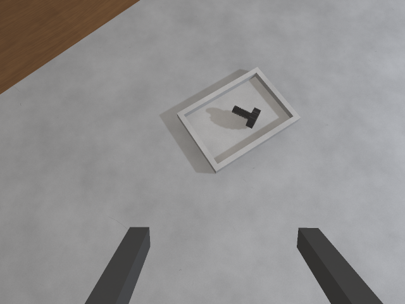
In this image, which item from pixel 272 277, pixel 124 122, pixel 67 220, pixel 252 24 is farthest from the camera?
pixel 252 24

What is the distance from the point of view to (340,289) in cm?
9.9

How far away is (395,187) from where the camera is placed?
27.8cm

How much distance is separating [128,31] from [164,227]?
280 millimetres

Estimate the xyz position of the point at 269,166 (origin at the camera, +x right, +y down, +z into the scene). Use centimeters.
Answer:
(8.0, 1.8, 28.9)

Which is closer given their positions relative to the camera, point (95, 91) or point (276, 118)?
point (276, 118)

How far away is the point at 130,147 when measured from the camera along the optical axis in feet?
0.99

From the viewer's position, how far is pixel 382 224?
0.873 ft

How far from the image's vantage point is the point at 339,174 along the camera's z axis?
285 millimetres

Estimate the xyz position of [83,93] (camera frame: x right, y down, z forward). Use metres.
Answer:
(-0.159, -0.078, 0.327)

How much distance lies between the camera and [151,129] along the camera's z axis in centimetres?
30.8

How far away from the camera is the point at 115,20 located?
365 millimetres

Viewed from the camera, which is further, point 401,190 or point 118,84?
point 118,84

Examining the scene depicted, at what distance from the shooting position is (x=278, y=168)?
0.946 feet

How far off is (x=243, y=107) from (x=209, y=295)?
0.710ft

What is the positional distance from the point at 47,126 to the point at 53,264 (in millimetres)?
166

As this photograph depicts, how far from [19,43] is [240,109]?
183.6cm
